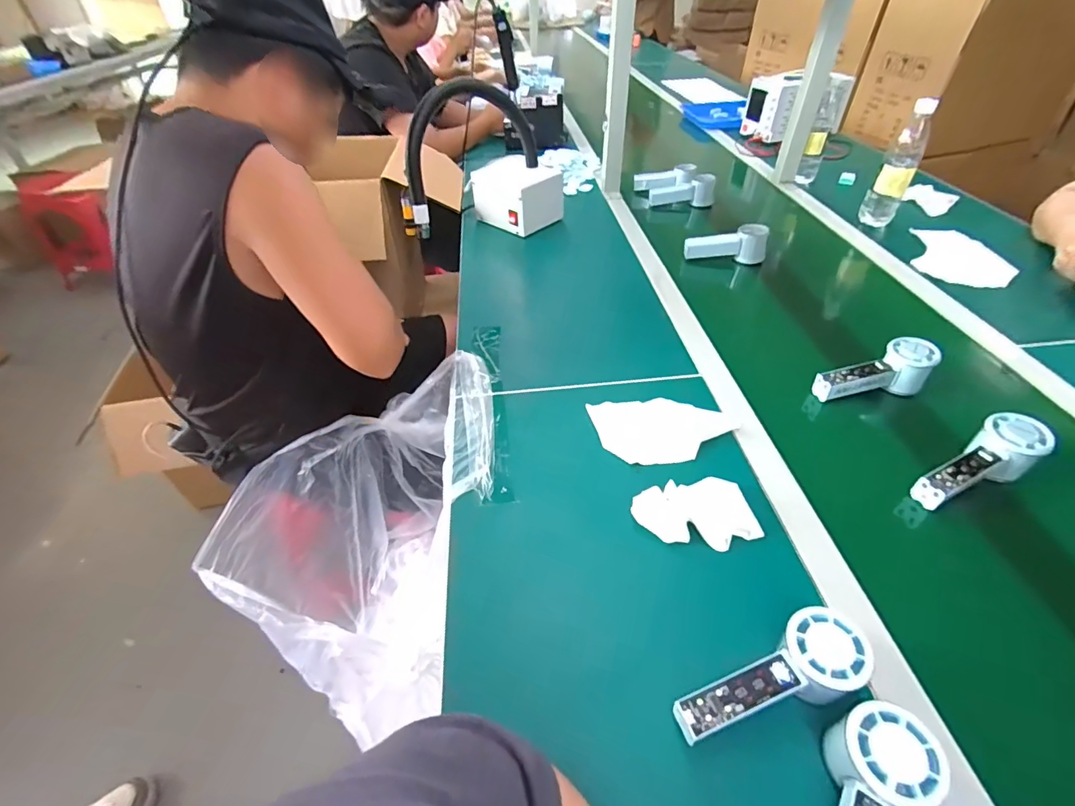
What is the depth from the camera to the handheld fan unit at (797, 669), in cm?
37.3
